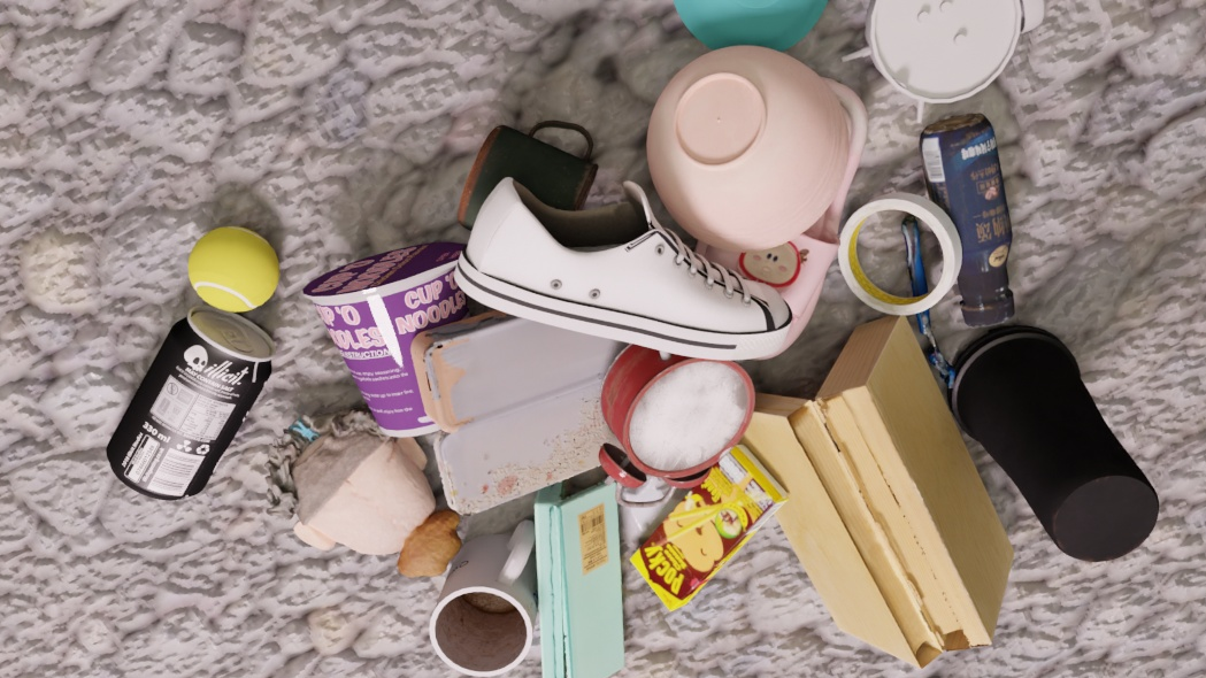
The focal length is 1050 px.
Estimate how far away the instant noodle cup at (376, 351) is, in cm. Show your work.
Endpoints: (395, 249), (396, 437)
Physical span ≈ 14.4 cm
Span in the image = √((396 - 395)² + (437 - 249)²) = 188 px
Depth = focal length · physical span / span in the image = 1050 · 14.4 / 188 = 80.4 cm
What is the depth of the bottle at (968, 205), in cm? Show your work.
Endpoints: (952, 116), (991, 326)
Physical span ≈ 16.5 cm
Span in the image = √((991 - 952)² + (326 - 116)²) = 214 px
Depth = focal length · physical span / span in the image = 1050 · 16.5 / 214 = 81.0 cm
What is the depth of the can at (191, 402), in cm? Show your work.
Endpoints: (240, 316), (140, 493)
Physical span ≈ 16.2 cm
Span in the image = √((240 - 140)² + (493 - 316)²) = 203 px
Depth = focal length · physical span / span in the image = 1050 · 16.2 / 203 = 83.8 cm
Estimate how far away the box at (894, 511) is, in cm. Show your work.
Endpoints: (844, 344), (985, 646)
Physical span ≈ 27.0 cm
Span in the image = √((985 - 844)² + (646 - 344)²) = 333 px
Depth = focal length · physical span / span in the image = 1050 · 27.0 / 333 = 85.1 cm
